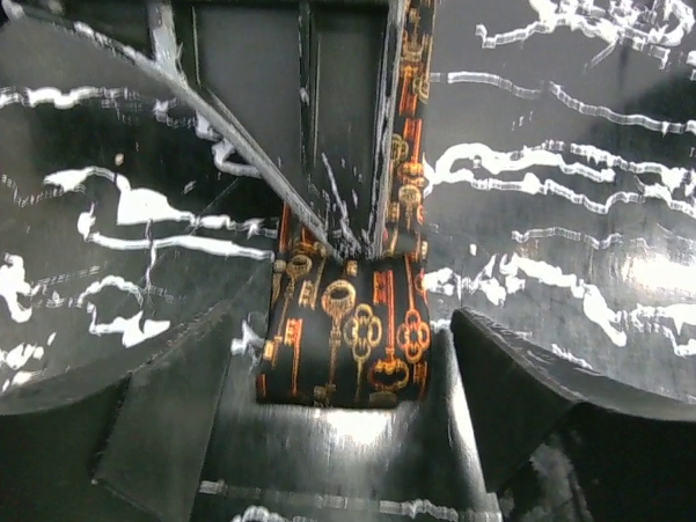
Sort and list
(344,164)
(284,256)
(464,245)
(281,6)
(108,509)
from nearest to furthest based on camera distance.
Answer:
(108,509) < (281,6) < (344,164) < (284,256) < (464,245)

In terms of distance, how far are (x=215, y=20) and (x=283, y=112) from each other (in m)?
0.029

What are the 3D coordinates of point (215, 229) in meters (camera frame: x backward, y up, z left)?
(-0.165, 0.011, 0.048)

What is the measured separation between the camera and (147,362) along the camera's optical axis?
0.092 metres

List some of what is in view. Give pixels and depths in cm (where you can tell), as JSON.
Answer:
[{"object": "table", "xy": [578, 175], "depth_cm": 19.5}, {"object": "tie", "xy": [352, 337]}]

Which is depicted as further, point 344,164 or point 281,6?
point 344,164

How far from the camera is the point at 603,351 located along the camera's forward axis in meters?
0.166

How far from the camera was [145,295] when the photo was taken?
0.153 meters

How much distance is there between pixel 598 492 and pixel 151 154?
17.3cm

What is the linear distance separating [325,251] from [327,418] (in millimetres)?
54

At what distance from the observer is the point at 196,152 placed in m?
0.176

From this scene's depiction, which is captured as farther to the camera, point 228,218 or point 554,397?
point 228,218

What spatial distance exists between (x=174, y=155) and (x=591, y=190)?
17.3 cm

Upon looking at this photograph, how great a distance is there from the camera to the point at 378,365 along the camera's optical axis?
136mm

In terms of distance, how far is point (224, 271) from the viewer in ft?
0.525

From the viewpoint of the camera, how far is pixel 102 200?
164 millimetres

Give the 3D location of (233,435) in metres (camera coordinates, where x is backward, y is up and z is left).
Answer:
(-0.141, -0.055, 0.036)

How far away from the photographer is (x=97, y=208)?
0.534 feet
